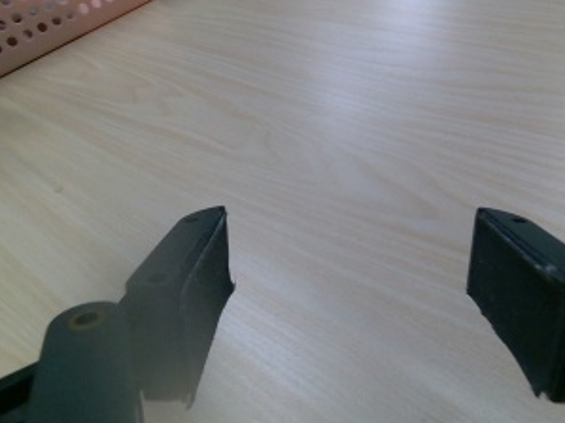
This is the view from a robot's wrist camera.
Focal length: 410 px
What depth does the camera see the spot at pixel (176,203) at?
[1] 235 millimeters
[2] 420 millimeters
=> [1] 235 millimeters
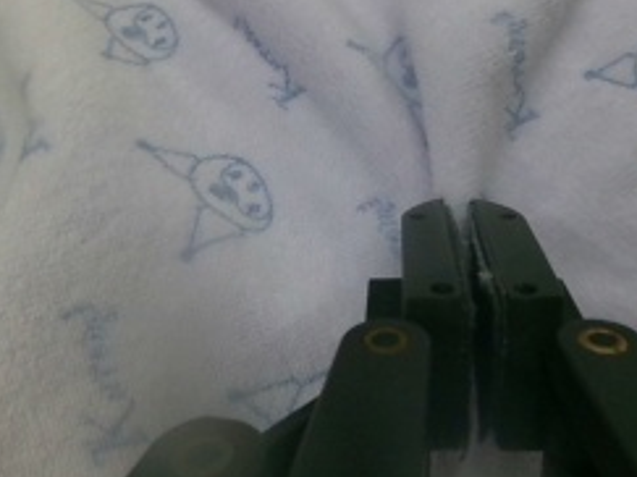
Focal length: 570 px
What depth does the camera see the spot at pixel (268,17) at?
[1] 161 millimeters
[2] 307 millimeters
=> [1] 161 millimeters
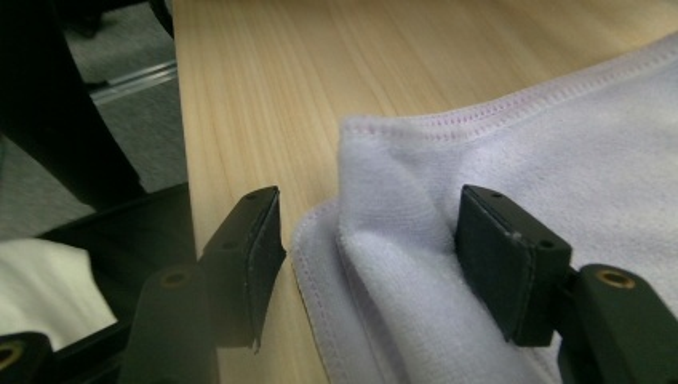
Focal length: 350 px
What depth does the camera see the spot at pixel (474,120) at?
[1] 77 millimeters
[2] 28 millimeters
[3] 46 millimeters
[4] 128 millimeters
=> [4] 128 millimeters
